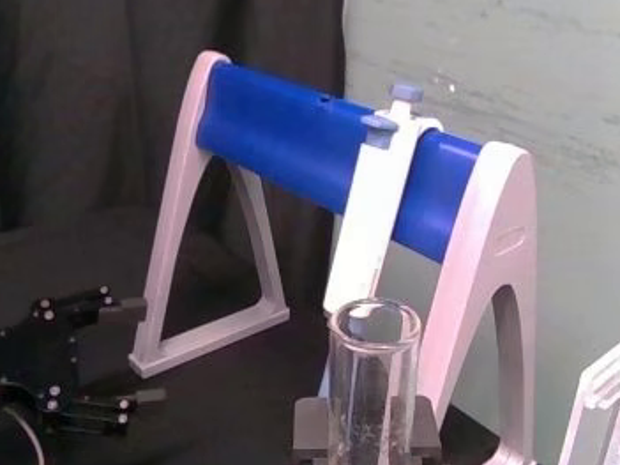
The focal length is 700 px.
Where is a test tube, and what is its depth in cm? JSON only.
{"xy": [375, 331], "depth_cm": 14.0}
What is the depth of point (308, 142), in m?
0.476
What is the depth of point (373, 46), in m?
0.995
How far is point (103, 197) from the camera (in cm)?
94.4
